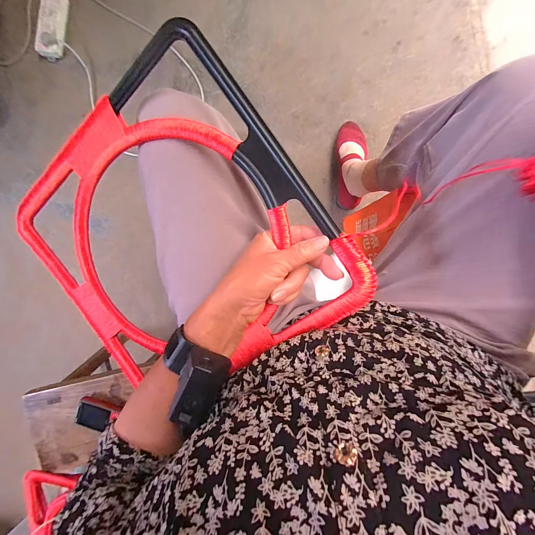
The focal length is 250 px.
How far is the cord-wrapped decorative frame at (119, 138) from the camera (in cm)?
29.0
